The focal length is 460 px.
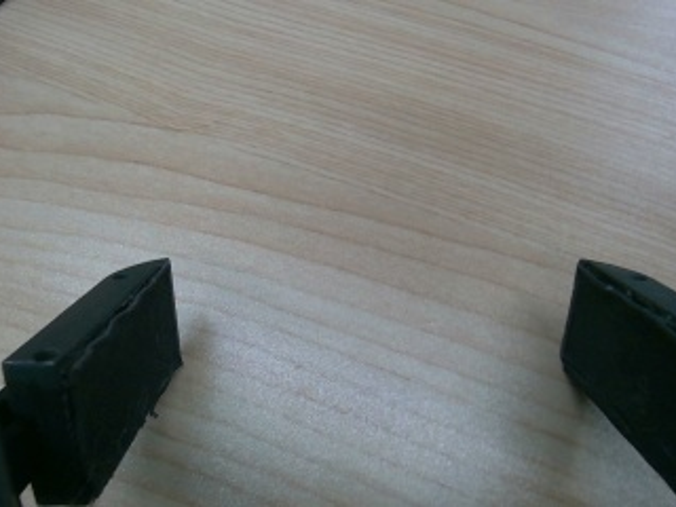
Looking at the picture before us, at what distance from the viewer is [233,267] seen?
0.357 ft

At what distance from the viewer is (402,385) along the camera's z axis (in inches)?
3.78

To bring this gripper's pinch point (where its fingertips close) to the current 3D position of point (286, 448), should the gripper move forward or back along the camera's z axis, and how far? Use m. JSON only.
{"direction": "back", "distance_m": 0.023}

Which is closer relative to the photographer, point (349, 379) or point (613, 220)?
point (349, 379)

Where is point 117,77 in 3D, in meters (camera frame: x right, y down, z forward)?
(-0.068, -0.054, 0.140)

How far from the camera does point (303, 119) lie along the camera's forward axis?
132 mm

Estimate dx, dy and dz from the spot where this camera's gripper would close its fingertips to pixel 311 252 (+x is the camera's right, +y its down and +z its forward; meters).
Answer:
(-0.013, -0.007, -0.001)

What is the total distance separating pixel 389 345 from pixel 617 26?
5.41 inches

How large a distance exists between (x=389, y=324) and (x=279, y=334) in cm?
2.4

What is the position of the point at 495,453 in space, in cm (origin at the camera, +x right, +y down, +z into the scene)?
(3.1, 3.9, 9.0)

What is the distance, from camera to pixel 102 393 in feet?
0.202

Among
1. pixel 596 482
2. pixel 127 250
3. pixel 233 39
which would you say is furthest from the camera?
pixel 233 39

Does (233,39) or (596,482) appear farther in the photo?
(233,39)

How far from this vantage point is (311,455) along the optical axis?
0.293 ft

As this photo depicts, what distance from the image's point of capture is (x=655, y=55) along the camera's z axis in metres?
0.147

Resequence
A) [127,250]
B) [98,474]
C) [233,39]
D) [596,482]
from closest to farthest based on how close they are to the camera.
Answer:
[98,474], [596,482], [127,250], [233,39]

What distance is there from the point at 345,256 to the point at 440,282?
23 mm

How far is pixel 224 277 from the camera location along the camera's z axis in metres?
0.107

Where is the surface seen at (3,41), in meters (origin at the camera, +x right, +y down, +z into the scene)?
(-0.110, -0.070, 0.147)

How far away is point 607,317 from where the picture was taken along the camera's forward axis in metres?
0.074

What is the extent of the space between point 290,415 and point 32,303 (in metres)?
0.065

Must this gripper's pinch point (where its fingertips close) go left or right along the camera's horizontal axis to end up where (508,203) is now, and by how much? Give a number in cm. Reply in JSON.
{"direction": "right", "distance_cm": 3.7}

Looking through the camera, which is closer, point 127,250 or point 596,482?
point 596,482

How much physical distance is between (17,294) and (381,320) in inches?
3.30

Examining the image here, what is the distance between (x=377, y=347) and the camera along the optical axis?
0.328 feet

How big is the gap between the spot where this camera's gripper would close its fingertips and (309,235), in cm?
1.8

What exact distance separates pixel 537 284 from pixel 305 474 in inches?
2.63
